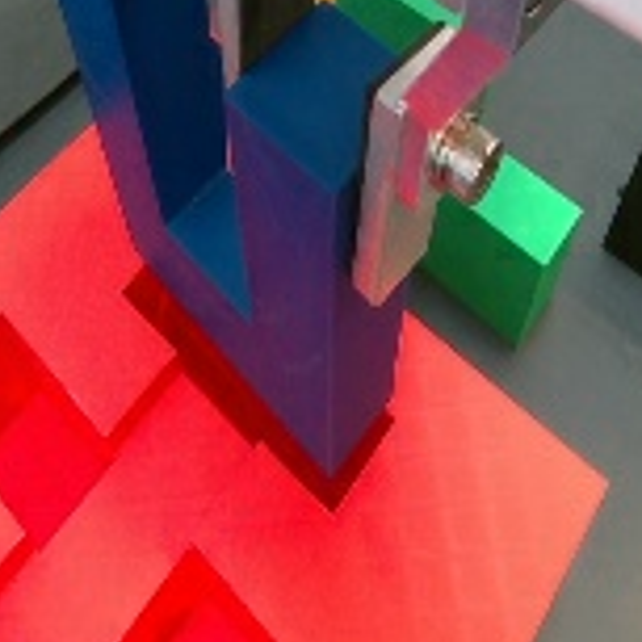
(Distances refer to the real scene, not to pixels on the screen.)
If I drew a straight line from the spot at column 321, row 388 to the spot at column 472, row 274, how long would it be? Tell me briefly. Just about 14.4 centimeters.
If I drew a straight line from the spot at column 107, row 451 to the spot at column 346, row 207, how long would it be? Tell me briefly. Just about 14.2 centimeters.
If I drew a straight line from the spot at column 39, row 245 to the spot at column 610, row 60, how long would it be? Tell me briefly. Just about 32.0 centimeters.
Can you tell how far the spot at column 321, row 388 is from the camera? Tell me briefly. Around 17.5 centimeters.
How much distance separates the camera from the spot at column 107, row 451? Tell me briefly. Depth: 23.3 centimeters.
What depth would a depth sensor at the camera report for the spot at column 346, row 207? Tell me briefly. Approximately 12.9 centimeters.
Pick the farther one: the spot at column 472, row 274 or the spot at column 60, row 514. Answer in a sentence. It would be the spot at column 472, row 274.
